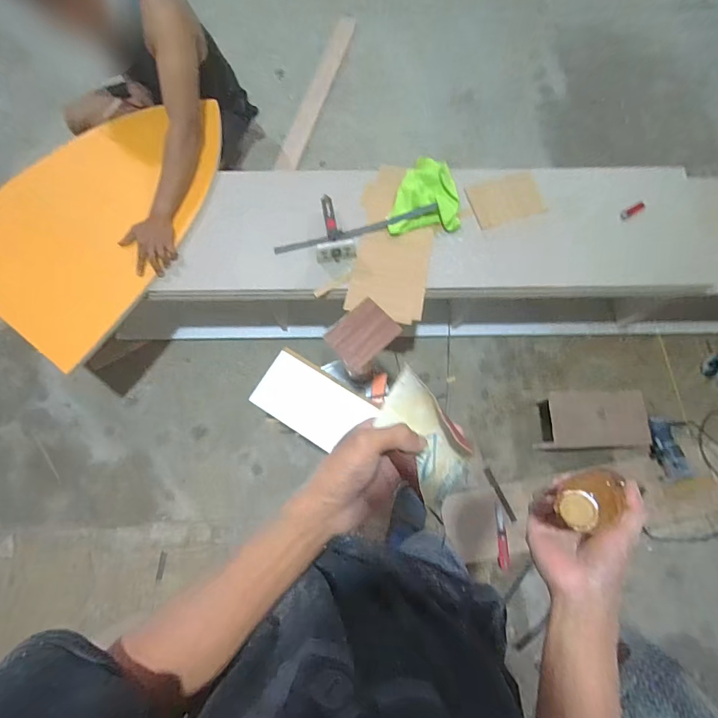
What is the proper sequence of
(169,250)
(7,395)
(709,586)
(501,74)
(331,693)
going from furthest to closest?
(501,74)
(7,395)
(709,586)
(169,250)
(331,693)

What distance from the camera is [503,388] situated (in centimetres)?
146.1

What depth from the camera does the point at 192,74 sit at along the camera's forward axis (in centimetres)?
110.5

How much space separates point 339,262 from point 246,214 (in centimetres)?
30.0

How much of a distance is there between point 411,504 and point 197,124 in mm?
1348

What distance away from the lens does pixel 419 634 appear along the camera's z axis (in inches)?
13.49

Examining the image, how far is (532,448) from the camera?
4.607 ft

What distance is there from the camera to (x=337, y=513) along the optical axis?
1.112 feet

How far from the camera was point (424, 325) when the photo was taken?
1487 mm

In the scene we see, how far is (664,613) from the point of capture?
124.9 centimetres

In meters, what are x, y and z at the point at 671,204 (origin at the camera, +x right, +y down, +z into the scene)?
(0.970, -0.478, 1.223)

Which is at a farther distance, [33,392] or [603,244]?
[33,392]

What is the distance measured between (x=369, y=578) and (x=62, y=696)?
26.9 cm

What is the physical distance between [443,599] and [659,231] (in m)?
1.421

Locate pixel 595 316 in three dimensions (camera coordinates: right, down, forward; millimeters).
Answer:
(963, -173, 1606)

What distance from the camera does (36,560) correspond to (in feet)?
4.273

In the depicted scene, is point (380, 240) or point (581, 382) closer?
point (380, 240)

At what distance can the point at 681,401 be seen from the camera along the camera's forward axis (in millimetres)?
1421

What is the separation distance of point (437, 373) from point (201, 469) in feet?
3.024

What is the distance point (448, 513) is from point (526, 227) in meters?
0.936

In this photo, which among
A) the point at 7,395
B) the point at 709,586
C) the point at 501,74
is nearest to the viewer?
the point at 709,586

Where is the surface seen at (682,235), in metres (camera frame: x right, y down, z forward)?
(1.091, -0.417, 1.332)

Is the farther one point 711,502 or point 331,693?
point 711,502
